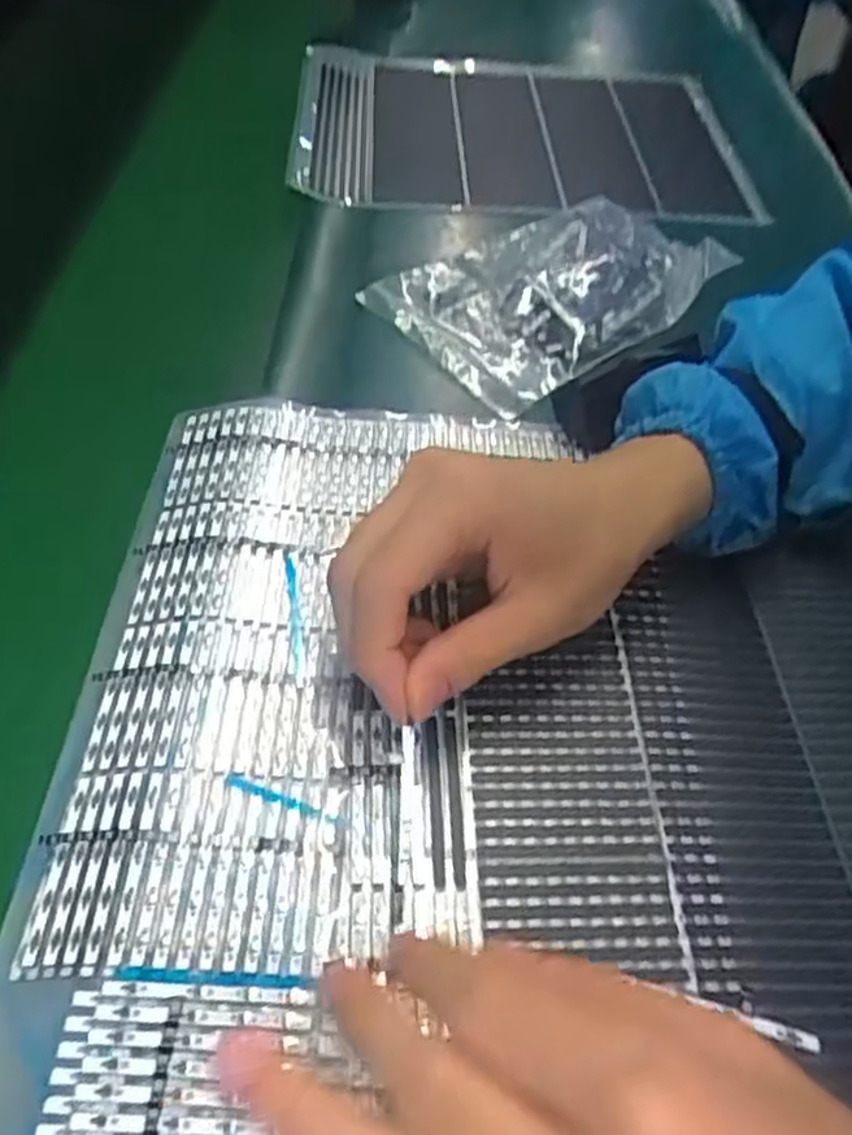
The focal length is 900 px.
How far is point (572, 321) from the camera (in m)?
0.498
